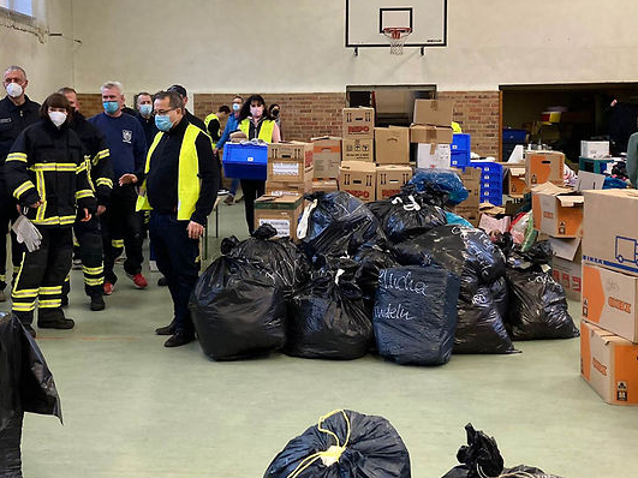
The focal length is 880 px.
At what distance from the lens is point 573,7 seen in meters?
13.9

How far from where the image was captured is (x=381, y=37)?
44.5 ft

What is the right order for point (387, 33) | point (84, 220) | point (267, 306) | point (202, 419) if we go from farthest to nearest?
point (387, 33)
point (84, 220)
point (267, 306)
point (202, 419)

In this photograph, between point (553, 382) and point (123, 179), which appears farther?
point (123, 179)

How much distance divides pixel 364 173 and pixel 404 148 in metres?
1.19

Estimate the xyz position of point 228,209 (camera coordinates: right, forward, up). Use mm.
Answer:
(-1233, 11930, 403)

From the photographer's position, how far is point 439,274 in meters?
4.72

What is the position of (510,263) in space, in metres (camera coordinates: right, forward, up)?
(1.18, 5.47, -0.15)

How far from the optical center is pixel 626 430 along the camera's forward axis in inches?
150

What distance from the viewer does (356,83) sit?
46.1 feet

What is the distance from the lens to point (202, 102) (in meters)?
14.1

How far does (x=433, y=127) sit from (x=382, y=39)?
566cm

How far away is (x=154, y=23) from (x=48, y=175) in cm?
963

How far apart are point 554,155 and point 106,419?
645 centimetres

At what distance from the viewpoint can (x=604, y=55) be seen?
14.0 metres

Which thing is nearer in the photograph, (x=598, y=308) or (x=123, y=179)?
(x=598, y=308)

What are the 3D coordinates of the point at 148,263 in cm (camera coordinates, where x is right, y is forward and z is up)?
(-156, 795, -23)

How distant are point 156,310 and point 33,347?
3244 millimetres

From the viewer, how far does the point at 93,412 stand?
3.98 meters

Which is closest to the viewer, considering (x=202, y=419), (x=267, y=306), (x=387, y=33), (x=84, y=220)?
(x=202, y=419)

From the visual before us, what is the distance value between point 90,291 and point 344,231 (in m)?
1.87

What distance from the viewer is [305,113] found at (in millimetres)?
14120

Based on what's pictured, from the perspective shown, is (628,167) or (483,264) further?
(628,167)
